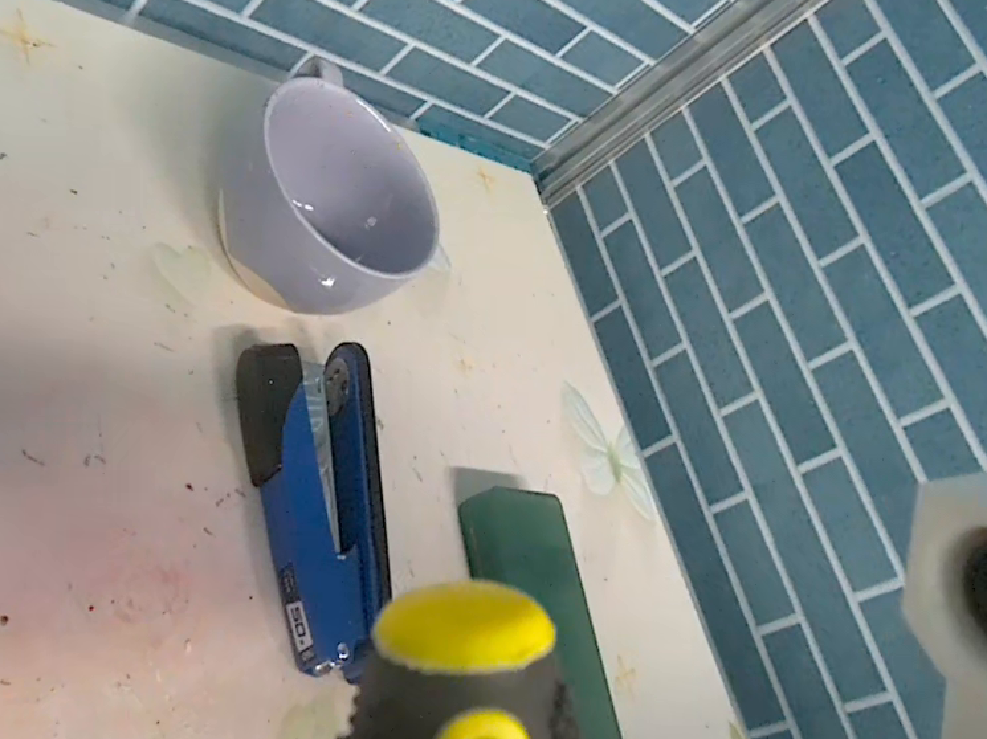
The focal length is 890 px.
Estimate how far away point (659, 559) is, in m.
0.645
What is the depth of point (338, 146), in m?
0.506
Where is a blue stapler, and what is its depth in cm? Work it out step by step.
Pixel: (313, 506)
Edges: (263, 518), (383, 504)
Size in the image = sqrt((383 - 263)^2 + (518 - 504)^2) = 121 px
Real size ≈ 5.5 cm
Distance from the camera = focal length * real size / size in the image = 890 * 5.5 / 121 = 40.5 cm
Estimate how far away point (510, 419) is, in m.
0.602
